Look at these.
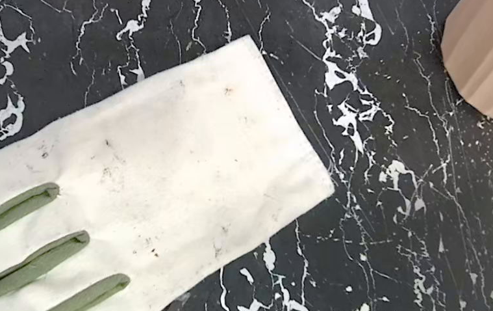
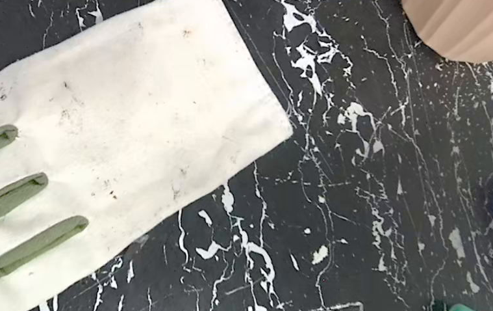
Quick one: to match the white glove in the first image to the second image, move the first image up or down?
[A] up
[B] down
A

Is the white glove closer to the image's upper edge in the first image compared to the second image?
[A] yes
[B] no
B

